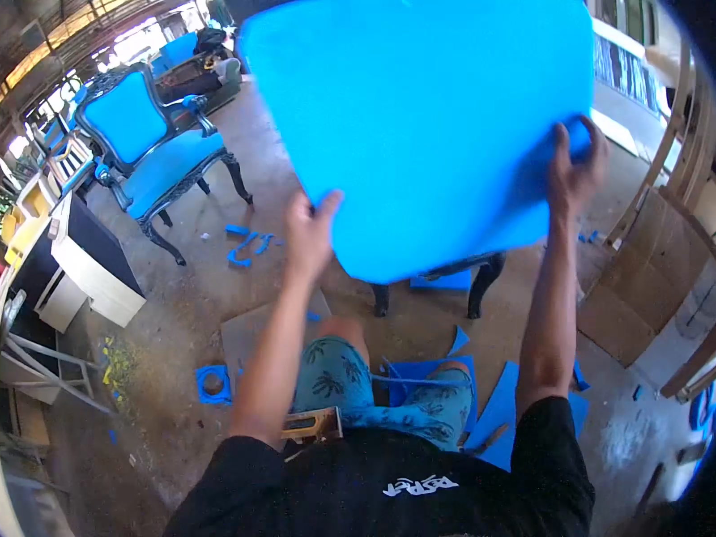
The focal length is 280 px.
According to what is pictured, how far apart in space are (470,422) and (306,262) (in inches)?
28.74

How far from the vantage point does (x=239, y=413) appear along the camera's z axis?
1.001ft

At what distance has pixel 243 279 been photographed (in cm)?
122.0

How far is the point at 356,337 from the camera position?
68.7 cm

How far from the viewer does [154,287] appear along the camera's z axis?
4.139 feet

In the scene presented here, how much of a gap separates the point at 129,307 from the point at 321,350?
1.250 meters

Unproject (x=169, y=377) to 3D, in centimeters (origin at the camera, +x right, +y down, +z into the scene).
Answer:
(-82.6, 49.8, 94.5)

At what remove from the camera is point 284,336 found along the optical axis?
13.51 inches

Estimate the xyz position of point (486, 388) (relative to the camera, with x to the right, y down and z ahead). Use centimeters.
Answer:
(44.7, 40.5, 80.2)

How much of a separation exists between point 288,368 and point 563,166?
450mm

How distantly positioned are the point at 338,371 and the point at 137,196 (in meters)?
1.173

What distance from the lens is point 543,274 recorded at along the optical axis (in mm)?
320

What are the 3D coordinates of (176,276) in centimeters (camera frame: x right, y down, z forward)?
(-99.7, 4.7, 127.9)

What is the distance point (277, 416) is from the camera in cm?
31.6

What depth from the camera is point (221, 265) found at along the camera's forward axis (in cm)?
128.7

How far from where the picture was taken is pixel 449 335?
91.1cm
